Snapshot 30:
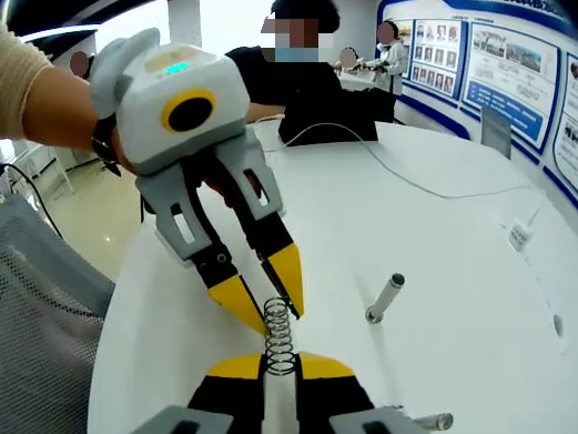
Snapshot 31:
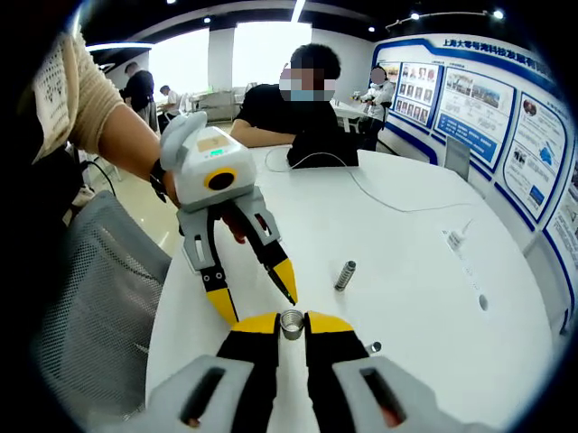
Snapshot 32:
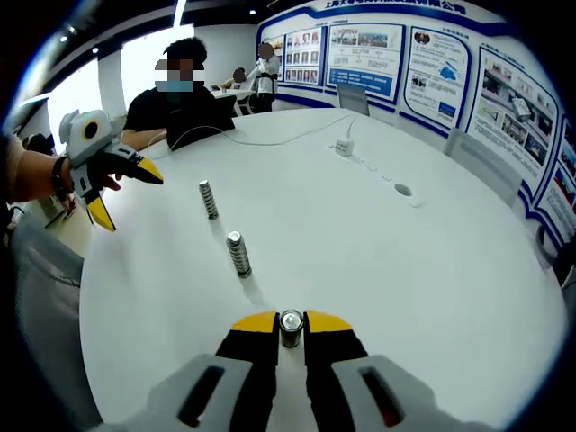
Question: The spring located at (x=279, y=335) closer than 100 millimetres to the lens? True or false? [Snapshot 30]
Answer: false

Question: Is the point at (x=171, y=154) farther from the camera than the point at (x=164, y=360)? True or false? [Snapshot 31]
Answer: false

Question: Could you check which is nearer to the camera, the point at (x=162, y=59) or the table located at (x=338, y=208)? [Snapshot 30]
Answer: the point at (x=162, y=59)

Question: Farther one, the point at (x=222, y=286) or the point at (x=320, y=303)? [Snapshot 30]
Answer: the point at (x=320, y=303)

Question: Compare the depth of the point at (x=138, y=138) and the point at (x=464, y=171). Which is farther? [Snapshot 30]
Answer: the point at (x=464, y=171)

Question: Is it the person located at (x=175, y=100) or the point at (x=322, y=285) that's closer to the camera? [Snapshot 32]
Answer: the point at (x=322, y=285)

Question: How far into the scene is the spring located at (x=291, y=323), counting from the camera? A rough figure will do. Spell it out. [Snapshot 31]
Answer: one hundred nineteen millimetres

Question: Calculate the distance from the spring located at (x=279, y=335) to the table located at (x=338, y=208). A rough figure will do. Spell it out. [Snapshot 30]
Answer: two hundred seven millimetres

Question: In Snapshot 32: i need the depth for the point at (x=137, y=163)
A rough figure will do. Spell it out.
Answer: one hundred seventy-three millimetres

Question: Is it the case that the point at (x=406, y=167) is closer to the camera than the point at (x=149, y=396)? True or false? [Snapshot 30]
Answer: false

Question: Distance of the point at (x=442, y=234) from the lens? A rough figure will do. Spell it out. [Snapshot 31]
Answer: three hundred sixty-three millimetres

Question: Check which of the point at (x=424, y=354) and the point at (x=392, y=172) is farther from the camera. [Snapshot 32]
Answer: the point at (x=392, y=172)

